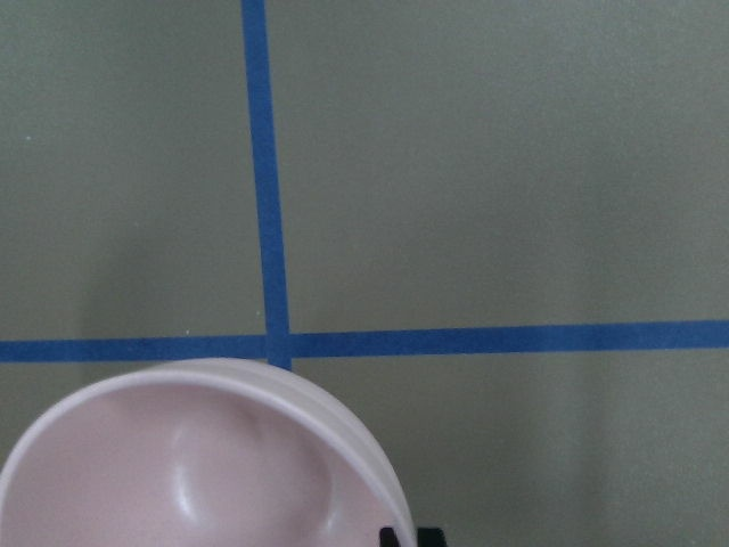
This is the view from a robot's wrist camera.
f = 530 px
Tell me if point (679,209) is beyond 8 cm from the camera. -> Yes
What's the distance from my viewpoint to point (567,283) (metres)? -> 0.196
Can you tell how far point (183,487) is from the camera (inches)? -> 7.5
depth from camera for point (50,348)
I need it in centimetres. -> 23.4
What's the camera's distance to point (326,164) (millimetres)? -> 210
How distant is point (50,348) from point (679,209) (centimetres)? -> 26.4
